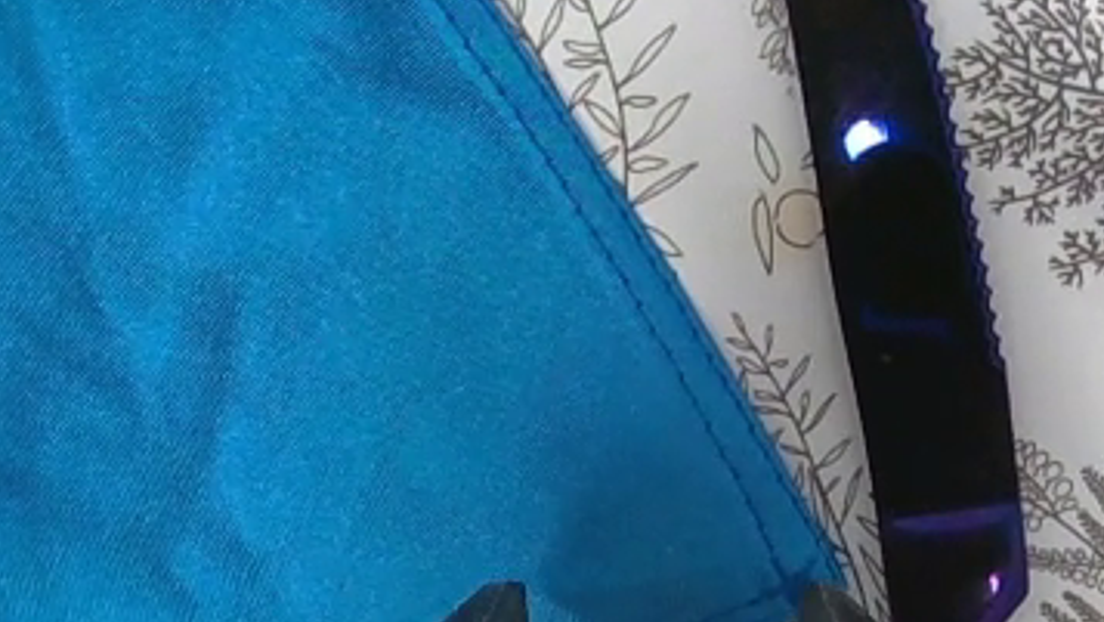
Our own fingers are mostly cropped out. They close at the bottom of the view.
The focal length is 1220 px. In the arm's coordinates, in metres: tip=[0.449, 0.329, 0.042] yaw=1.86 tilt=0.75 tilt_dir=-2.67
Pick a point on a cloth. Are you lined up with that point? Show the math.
Cloth: pixel (239, 326)
Spot straight below the gripper: (683, 576)
Offset right in the picture ≈ -0.066 m
Offset up in the picture ≈ 0.034 m
Picture right, in the arm's axes = (cos(yaw), sin(yaw)) = (cos(1.86), sin(1.86)) = (-0.285, 0.958)
Picture up, in the arm's axes = (-sin(yaw), cos(yaw)) = (-0.958, -0.285)
Move = offset right × picture right + offset up × picture up = -0.066 × (-0.285, 0.958) + 0.034 × (-0.958, -0.285) = (-0.014, -0.073) m
Target = tip + move = (0.449, 0.329) + (-0.014, -0.073) = (0.435, 0.256) m
Length of the move = √((-0.014)² + (-0.073)²) = 0.074 m
Lined up (within 0.02 m)? 0.074 ≥ 0.02, so no
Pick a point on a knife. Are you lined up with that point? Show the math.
Knife: pixel (904, 255)
Spot straight below the gripper: (683, 576)
Offset right in the picture ≈ 0.029 m
Offset up in the picture ≈ 0.044 m
Picture right, in the arm's axes = (cos(yaw), sin(yaw)) = (cos(1.86), sin(1.86)) = (-0.285, 0.958)
Picture up, in the arm's axes = (-sin(yaw), cos(yaw)) = (-0.958, -0.285)
Move = offset right × picture right + offset up × picture up = 0.029 × (-0.285, 0.958) + 0.044 × (-0.958, -0.285) = (-0.050, 0.015) m
Target = tip + move = (0.449, 0.329) + (-0.050, 0.015) = (0.399, 0.344) m
Length of the move = √((-0.050)² + 0.015²) = 0.052 m
Lined up (within 0.02 m)? 0.052 ≥ 0.02, so no
